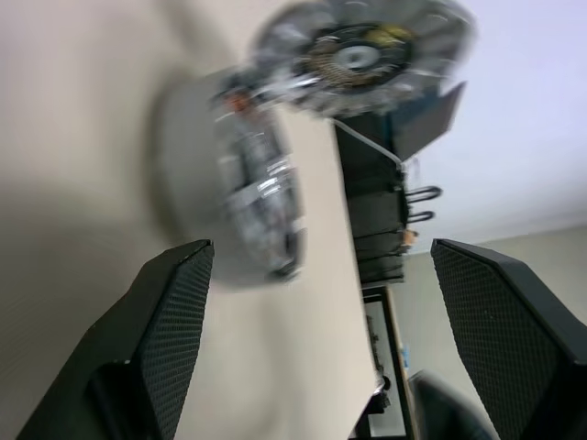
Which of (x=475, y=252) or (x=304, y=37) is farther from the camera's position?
(x=304, y=37)

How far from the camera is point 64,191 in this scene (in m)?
0.090

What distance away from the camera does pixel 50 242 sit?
0.082 meters

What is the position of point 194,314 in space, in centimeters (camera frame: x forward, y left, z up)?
(8.6, 2.4, -2.2)

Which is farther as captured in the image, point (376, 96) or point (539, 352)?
point (376, 96)

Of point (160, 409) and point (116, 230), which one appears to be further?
point (116, 230)

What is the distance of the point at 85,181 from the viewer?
97 mm

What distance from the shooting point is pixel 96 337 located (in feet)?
0.197

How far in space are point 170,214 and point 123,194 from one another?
0.023 m

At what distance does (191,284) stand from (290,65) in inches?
4.22

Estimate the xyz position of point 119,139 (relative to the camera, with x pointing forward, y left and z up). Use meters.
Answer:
(0.115, 0.056, 0.027)

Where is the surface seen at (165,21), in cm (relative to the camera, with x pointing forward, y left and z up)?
(16.2, 5.9, 9.1)

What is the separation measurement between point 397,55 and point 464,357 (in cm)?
12.0

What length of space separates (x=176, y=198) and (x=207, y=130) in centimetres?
2.7

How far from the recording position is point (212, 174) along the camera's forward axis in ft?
0.409

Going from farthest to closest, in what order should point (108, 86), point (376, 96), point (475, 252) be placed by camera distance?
point (376, 96), point (108, 86), point (475, 252)

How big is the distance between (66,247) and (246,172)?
69 mm

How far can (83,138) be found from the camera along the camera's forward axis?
10.0 centimetres

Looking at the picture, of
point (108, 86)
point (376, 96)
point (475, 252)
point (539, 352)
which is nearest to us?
point (539, 352)

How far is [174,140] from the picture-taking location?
0.130 metres

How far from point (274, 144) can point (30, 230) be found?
115mm

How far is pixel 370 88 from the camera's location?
168mm

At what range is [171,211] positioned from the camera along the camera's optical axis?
0.435 ft
